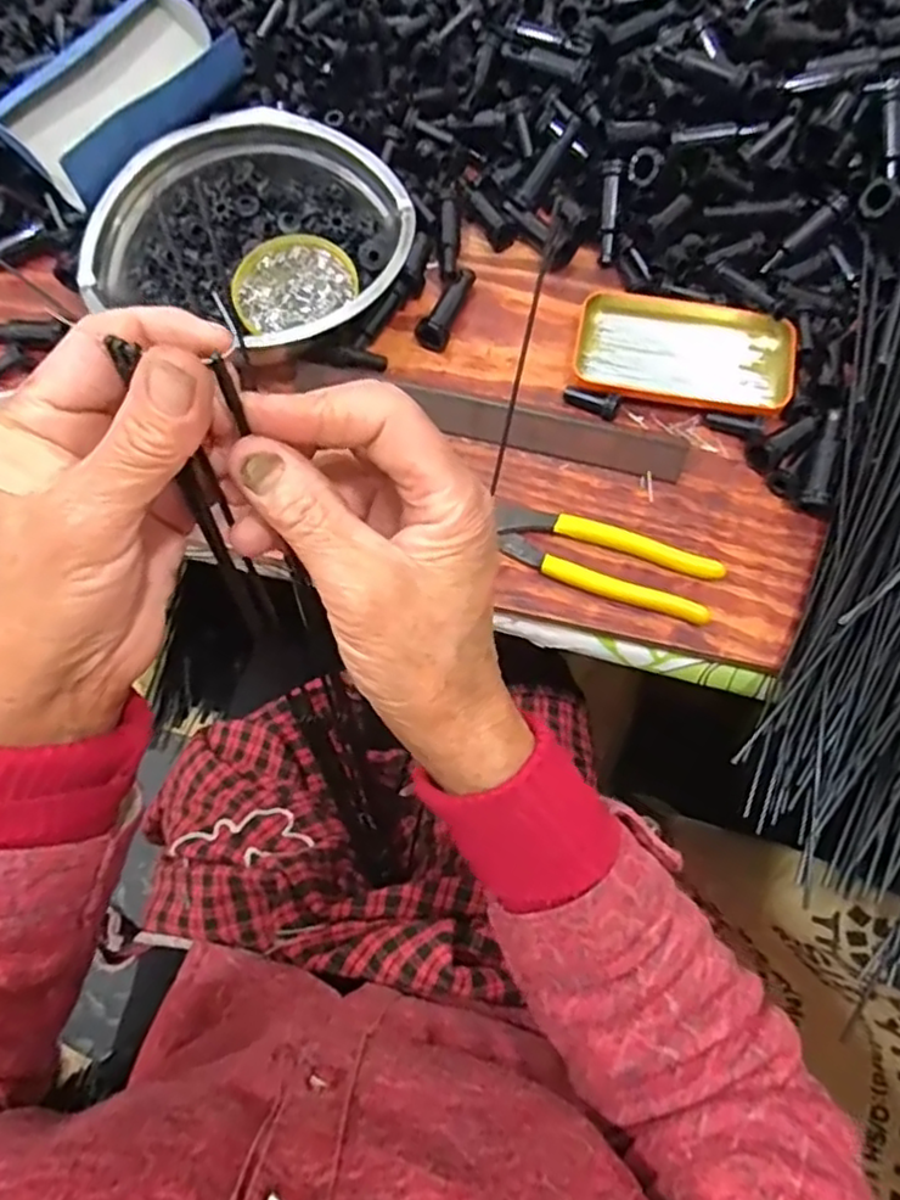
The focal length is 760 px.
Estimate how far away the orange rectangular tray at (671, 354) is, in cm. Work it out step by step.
Endpoints: (577, 337), (795, 371)
Actual size ≈ 15.1 cm
Size in the image = √((795 - 577)² + (371 - 337)²) = 221 px
Depth = focal length · actual size / size in the image = 760 · 15.1 / 221 = 51.9 cm
